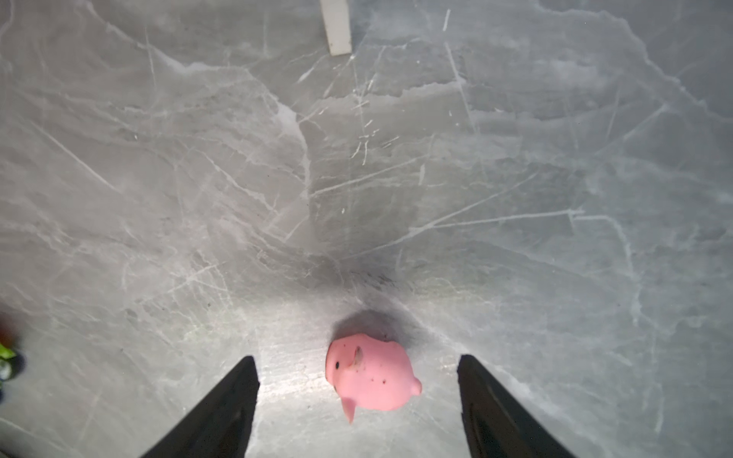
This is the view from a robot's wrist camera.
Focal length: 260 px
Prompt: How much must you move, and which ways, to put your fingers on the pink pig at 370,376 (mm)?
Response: Right by 5 millimeters, down by 30 millimeters, forward by 18 millimeters

